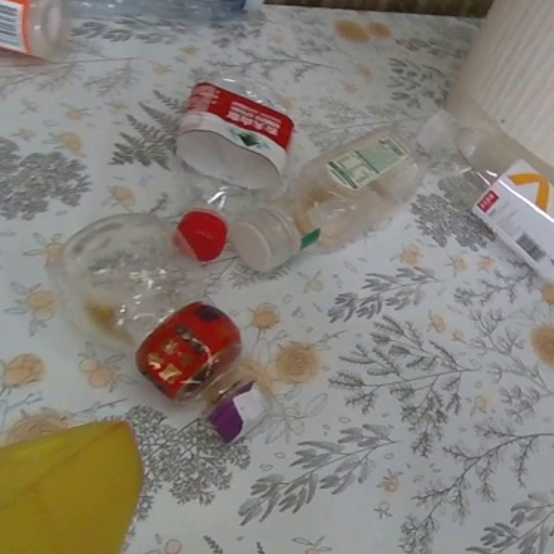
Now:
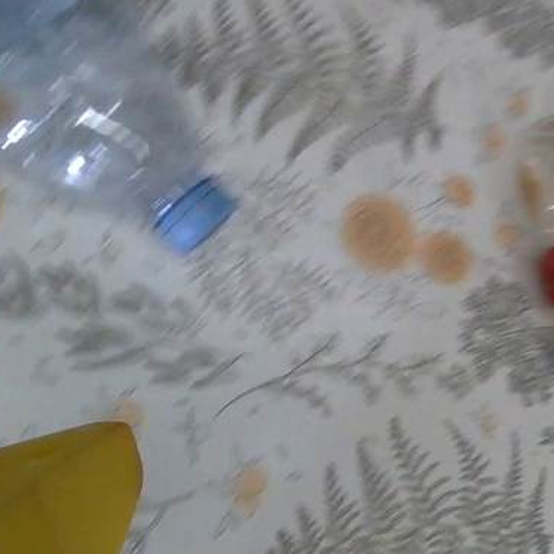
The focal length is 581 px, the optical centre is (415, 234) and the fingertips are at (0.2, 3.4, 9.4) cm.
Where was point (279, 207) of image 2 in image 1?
out of view
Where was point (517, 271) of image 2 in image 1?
[130, 396]
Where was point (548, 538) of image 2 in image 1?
out of view
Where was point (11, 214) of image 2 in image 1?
out of view
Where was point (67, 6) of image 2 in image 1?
out of view
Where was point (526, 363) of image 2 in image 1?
[186, 466]
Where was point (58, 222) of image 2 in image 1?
out of view
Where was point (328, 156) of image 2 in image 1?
out of view
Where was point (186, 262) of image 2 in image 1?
out of view
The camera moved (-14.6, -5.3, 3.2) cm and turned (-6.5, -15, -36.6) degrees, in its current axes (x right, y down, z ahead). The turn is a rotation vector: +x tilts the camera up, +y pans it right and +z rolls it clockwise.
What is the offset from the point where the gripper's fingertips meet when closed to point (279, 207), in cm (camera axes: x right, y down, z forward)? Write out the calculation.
Match in image 1: out of view, so can't triangulate
Depth ≈ 27.7 cm
Right of the camera = (x - centre x) · depth / focal length = (279 - 415) · 27.7 / 581 = -6.5 cm
Down from the camera = (y - centre y) · depth / focal length = (207 - 234) · 27.7 / 581 = -1.3 cm
Offset = (right, down, depth) - fingertips = (-6.5, -1.3, 27.7) - (0.2, 3.4, 9.4) = (-6.7, -4.7, 18.3) cm
Between the fingers? no
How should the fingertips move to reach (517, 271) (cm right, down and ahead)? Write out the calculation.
Match in image 1: (130, 396)
Lens distortion: small
Without the rotation = (130, 396) rotated by (6.5, 15, 36.6) degrees = (278, 183)
Disparity in x = 278 - 517 = -239 px
Pixels from centre = 278 - 415 = -137 px
Depth = (focal length · move right - pixels from centre · move ahead) / disparity = (581 · (-14.6) - (-137) · 3.2) / (-239) = (-8482.6 - (-438.4)) / (-239) = -8044.2 / (-239) = 33.7 cm
Right of the camera = (x - centre x) · depth / focal length = (517 - 415) · 33.7 / 581 = 5.9 cm
Down from the camera = (y - centre y) · depth / focal length = (271 - 234) · 33.7 / 581 = 2.1 cm
Offset = (right, down, depth) - fingertips = (5.9, 2.1, 33.7) - (0.2, 3.4, 9.4) = (5.7, -1.3, 24.3) cm
Between the fingers? no
